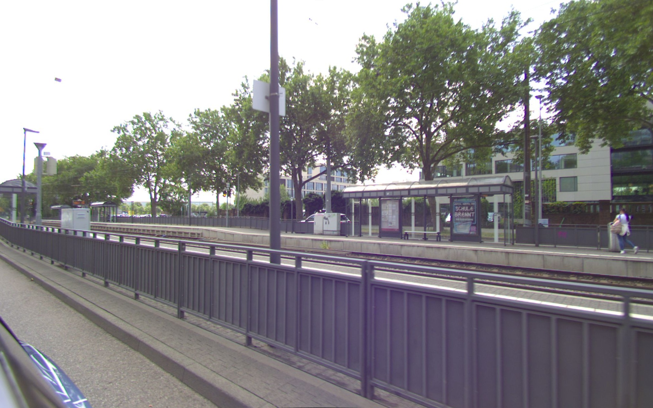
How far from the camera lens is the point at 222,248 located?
18453 mm

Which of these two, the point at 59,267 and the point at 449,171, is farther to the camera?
the point at 449,171

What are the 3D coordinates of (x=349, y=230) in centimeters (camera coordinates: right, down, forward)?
(175, 166, 2105)

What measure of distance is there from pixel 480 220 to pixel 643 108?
1827cm

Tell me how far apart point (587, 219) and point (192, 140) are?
1623 inches

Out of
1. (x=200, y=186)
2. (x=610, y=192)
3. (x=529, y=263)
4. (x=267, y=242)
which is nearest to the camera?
(x=529, y=263)

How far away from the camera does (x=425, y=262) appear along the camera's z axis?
1242 cm

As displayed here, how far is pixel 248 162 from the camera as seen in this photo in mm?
38854

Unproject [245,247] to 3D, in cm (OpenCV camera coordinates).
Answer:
(-414, 235, 1847)

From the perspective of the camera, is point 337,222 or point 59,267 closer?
point 59,267

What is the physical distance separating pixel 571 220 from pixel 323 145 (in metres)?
22.8

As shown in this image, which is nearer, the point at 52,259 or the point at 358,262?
the point at 52,259

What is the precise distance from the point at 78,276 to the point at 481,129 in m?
24.1

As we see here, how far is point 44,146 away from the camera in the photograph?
11.6 metres

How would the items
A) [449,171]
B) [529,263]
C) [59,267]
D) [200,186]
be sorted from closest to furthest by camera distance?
[59,267] → [529,263] → [449,171] → [200,186]

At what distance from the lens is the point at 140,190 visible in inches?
2633

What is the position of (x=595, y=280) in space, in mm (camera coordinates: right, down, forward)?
(7469, 2059, 9245)

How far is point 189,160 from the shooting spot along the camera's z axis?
41574 mm

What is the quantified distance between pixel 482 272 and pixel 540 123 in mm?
14872

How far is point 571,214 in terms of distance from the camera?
28617 millimetres

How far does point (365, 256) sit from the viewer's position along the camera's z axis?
1416 cm

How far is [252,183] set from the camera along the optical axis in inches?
1860

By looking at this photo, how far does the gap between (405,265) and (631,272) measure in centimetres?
609
